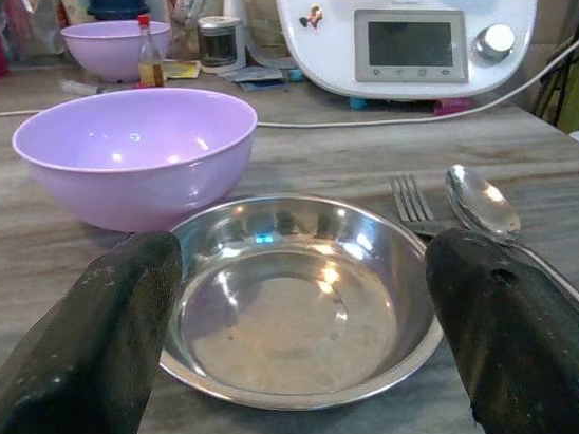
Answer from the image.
Operator: whats closer to the camera point (280, 135) or point (82, 42)
A. point (280, 135) B. point (82, 42)
Robot: A.
Operator: In terms of depth, which comes first from the camera: point (329, 60) or point (223, 252)?
A. point (223, 252) B. point (329, 60)
Robot: A.
Operator: Out of point (478, 52) and point (234, 73), which one is the farther away?
A. point (234, 73) B. point (478, 52)
Robot: A.
